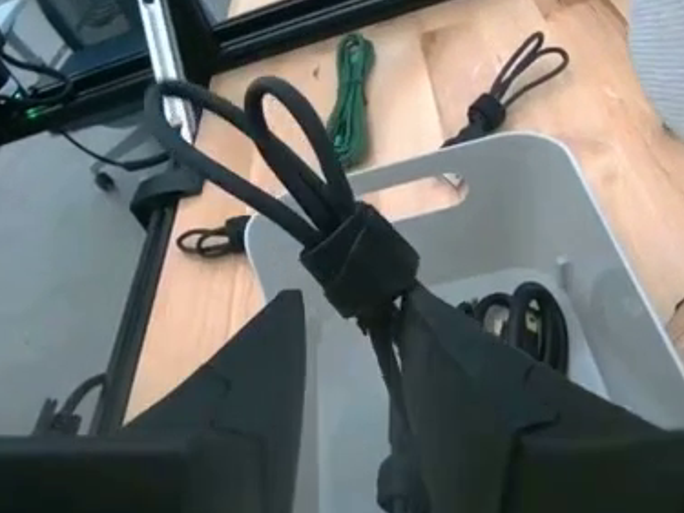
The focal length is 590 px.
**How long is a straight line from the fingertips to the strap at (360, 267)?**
0.3 inches

